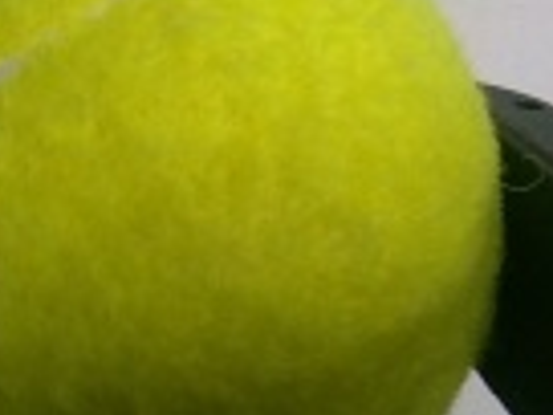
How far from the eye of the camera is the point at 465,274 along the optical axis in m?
0.071

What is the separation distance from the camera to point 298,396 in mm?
62

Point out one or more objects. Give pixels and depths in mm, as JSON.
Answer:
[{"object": "ball", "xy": [148, 201], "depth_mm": 55}]

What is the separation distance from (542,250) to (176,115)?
0.038 metres

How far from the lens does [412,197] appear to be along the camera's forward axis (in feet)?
0.213

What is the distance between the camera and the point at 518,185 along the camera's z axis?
8.2 cm

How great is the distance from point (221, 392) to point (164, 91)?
2.0 cm

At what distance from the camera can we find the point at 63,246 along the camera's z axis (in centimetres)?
5.5

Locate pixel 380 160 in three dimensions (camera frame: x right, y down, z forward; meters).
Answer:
(0.007, -0.003, 0.063)

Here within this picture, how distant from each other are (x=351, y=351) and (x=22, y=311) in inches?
0.89

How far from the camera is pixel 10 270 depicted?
5.6 cm

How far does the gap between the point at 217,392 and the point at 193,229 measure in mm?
11

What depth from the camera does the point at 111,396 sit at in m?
0.058

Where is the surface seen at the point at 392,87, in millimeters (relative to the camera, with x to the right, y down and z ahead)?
(8, -8, 65)

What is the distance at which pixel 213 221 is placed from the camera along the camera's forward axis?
56 mm
